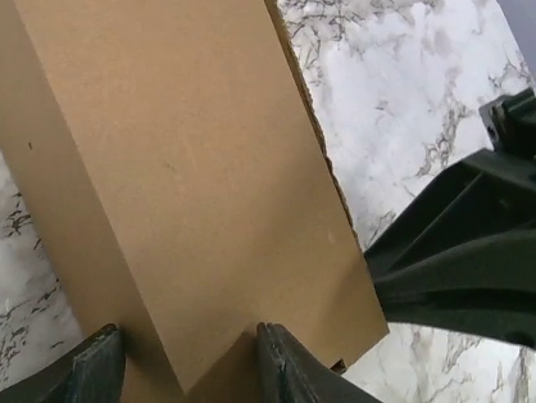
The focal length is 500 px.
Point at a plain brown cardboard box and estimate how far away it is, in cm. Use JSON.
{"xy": [137, 89], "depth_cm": 13.7}
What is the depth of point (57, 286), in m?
0.169
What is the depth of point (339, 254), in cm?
17.5
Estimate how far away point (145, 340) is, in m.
0.138
